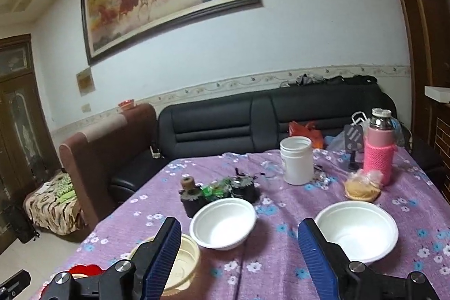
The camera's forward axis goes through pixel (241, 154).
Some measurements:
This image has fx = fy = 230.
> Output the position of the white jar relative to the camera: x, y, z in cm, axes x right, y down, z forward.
(14.8, -3.6, 55.6)
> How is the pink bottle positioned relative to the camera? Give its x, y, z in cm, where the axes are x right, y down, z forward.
(32.2, -4.7, 43.7)
